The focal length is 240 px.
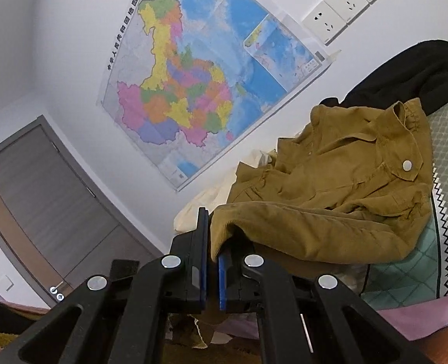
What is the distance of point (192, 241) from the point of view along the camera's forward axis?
0.324 feet

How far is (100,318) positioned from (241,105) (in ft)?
2.456

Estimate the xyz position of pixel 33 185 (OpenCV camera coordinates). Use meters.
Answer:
(-1.448, 0.074, 1.409)

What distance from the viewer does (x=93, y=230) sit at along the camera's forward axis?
5.152ft

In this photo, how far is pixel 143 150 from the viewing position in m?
1.170

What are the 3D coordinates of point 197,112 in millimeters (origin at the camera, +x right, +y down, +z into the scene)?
(-93, -251, 844)

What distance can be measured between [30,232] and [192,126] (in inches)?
57.74

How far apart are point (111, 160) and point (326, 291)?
1551mm

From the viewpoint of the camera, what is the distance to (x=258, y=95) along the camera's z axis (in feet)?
2.261

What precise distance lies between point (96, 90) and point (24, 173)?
1.047m

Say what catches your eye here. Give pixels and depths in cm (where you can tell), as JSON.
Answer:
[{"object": "coloured map", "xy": [200, 68], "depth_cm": 71.4}, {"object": "black garment", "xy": [417, 72]}]

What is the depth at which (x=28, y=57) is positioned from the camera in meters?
1.217

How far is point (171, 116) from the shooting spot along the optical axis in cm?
91.9

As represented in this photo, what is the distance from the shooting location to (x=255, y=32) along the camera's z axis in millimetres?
560

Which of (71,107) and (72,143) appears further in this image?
(72,143)

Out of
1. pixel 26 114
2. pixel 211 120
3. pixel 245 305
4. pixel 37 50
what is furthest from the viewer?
pixel 26 114

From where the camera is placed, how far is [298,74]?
1.929 feet

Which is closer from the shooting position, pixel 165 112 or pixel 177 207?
pixel 165 112
